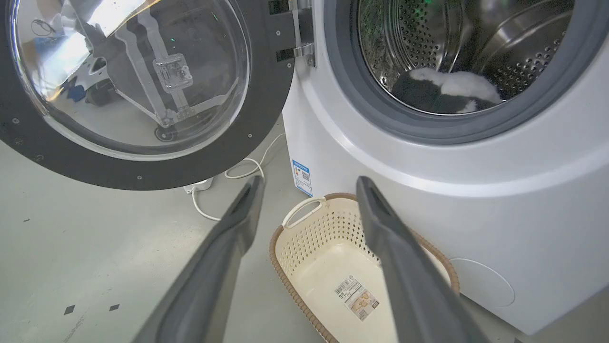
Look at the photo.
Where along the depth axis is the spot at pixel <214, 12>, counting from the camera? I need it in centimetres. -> 33.4 centimetres or so.
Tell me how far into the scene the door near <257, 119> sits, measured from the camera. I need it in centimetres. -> 44.7 centimetres or so.
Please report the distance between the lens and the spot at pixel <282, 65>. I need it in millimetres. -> 424 millimetres or so.
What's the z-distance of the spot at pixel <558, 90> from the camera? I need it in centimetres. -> Roughly 23.0 centimetres.
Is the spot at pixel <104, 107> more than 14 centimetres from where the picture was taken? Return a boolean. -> true
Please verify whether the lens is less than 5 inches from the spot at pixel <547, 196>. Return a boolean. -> false
